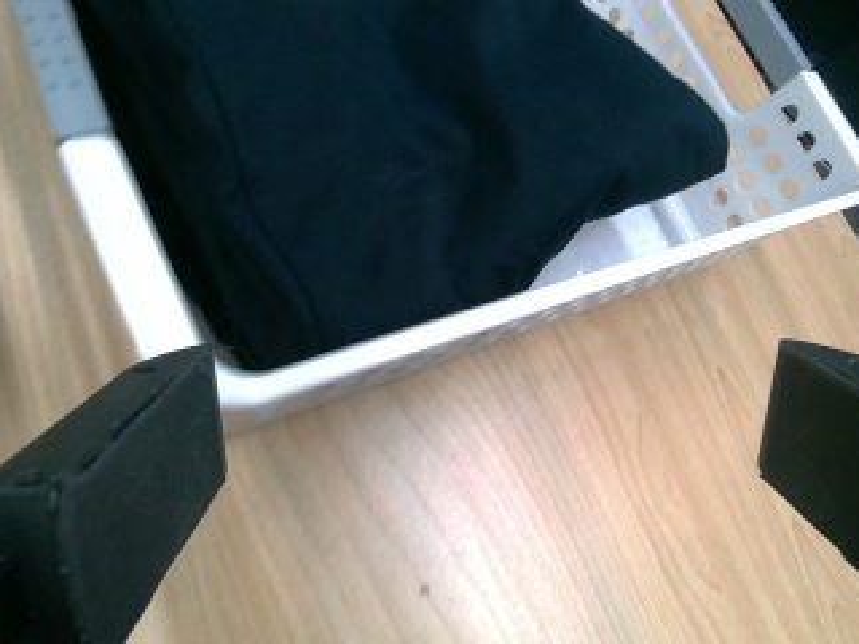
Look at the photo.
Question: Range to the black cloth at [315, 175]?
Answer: The camera is 169 mm from the black cloth at [315, 175].

